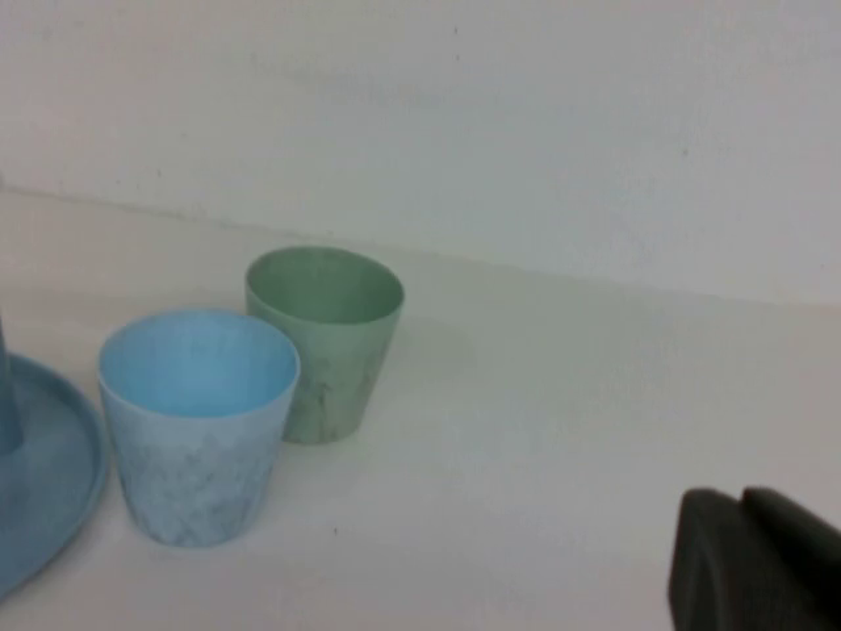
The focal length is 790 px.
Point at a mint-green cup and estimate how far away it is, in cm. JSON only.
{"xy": [337, 301], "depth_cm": 43.2}
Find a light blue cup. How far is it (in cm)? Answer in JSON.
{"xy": [197, 381], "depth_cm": 34.6}
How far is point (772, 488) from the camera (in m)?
0.461
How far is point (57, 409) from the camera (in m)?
0.396
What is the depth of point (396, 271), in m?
0.594
